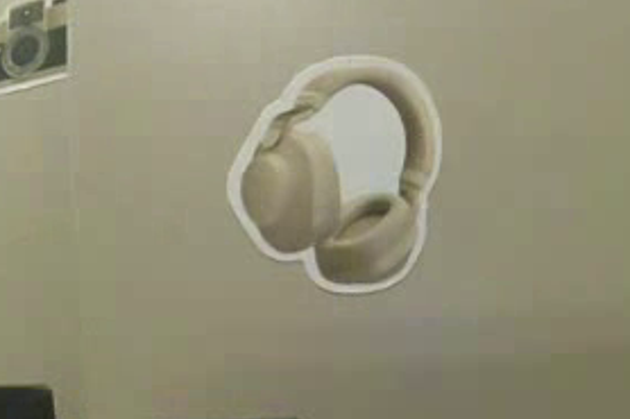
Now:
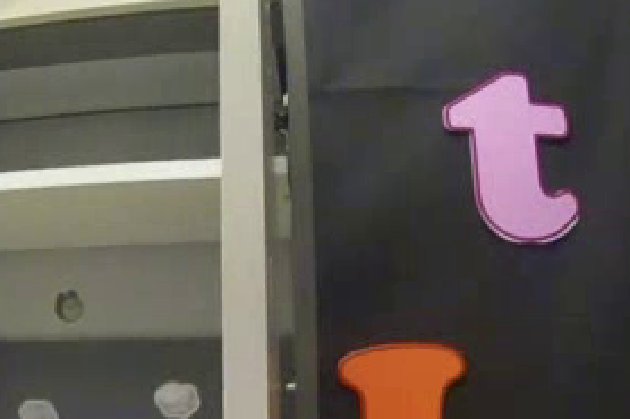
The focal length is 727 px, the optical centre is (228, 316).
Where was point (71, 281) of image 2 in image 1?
hidden
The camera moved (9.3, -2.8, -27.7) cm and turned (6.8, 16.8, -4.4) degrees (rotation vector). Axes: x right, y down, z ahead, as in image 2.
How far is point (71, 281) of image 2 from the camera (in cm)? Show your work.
Same point in image 1: hidden, so can't triangulate
Depth by eye ≈ 80.1 cm
